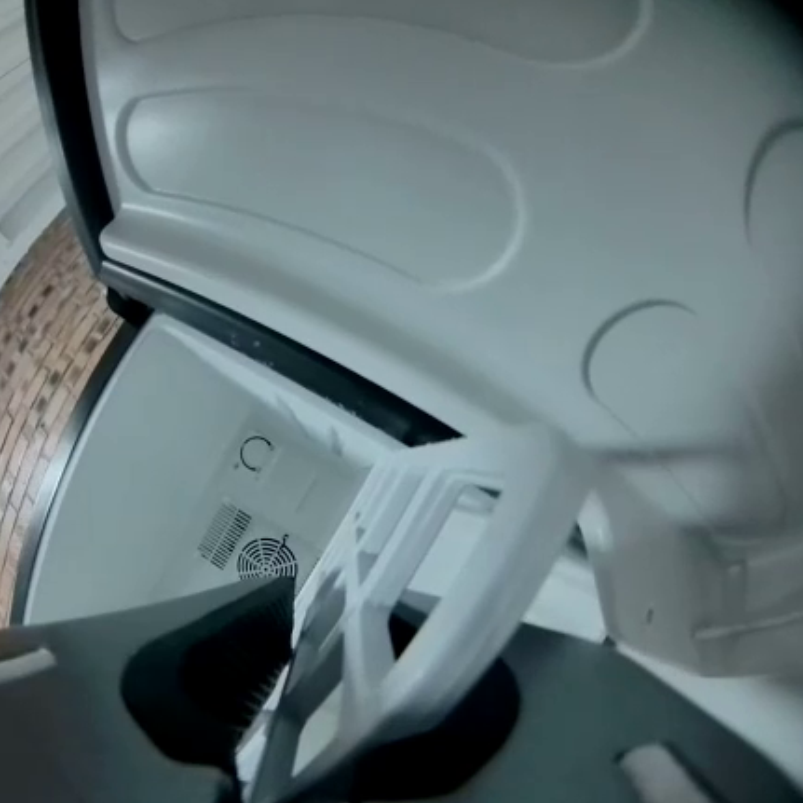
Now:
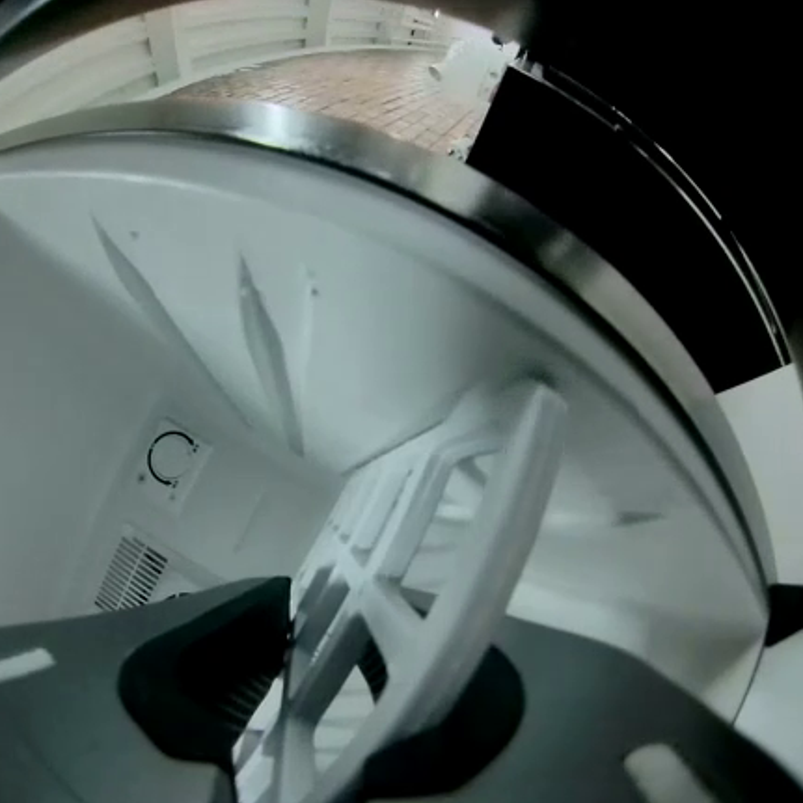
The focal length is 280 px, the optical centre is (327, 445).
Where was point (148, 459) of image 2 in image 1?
[240, 453]
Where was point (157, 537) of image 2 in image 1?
[245, 503]
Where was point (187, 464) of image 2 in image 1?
[266, 458]
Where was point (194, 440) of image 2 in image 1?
[271, 442]
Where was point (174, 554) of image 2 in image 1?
[256, 514]
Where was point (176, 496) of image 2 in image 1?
[259, 477]
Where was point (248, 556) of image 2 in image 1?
[304, 515]
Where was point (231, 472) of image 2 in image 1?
[295, 463]
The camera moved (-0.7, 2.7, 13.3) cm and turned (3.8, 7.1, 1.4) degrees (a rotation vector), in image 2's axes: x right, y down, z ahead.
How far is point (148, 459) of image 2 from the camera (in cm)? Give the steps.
Match in image 1: (240, 453)
Lens distortion: too large to triangulate
Depth by eye ≈ 22.3 cm
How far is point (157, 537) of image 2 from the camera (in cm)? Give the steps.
Match in image 1: (245, 503)
Lens distortion: too large to triangulate
Depth by eye ≈ 21.5 cm
